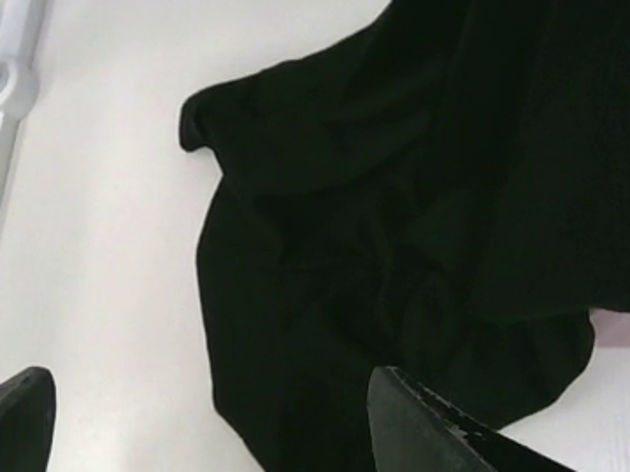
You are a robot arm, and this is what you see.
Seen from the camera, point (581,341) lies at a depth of 0.342 m.
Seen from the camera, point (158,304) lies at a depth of 0.499 m.
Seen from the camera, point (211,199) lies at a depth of 0.515 m.
